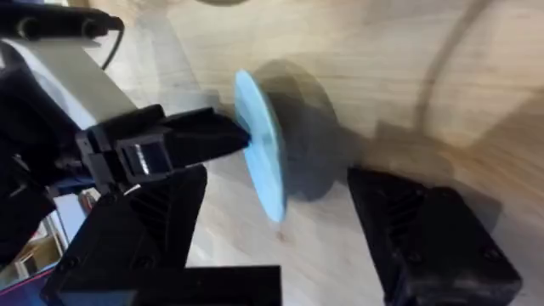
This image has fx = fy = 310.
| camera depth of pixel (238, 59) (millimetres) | 264 |
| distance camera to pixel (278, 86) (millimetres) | 239 |
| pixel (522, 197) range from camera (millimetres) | 141 |
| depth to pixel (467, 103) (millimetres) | 147 |
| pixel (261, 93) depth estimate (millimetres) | 186 |
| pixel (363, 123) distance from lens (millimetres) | 192 |
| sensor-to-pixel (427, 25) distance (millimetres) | 150 |
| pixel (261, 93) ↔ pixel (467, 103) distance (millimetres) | 107 |
